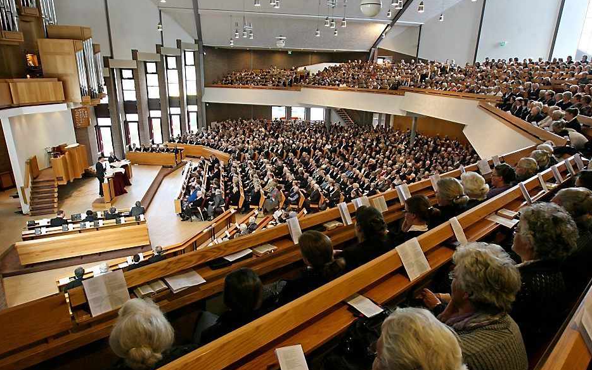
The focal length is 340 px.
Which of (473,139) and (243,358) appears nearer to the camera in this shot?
(243,358)

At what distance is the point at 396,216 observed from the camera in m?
3.29

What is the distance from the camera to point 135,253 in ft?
24.6

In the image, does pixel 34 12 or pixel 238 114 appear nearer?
pixel 34 12

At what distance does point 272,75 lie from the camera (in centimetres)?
2047

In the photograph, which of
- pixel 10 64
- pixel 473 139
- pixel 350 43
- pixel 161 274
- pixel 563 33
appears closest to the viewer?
pixel 161 274

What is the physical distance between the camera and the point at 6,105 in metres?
8.13

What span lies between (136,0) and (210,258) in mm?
17049

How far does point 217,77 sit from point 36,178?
13.7m

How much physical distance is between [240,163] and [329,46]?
11793 millimetres

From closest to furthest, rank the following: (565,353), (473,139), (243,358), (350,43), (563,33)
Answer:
(565,353)
(243,358)
(473,139)
(563,33)
(350,43)

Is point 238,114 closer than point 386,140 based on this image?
No

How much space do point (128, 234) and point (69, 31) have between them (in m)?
7.82

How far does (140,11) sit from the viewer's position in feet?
51.0

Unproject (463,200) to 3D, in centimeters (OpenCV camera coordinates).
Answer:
(143, 13, 290)

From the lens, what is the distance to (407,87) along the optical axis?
499 inches

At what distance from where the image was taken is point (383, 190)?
7.51 meters

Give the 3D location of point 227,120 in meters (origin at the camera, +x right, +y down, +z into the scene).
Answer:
(-4.64, -4.38, 22.86)

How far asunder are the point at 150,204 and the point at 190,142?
23.0 ft

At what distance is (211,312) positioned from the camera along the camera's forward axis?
2229 millimetres

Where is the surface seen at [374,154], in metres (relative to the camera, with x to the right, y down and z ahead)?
(2.71, -1.06, 11.76)

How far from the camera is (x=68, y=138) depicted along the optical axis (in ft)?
41.0

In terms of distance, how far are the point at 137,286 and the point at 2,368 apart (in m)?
0.65
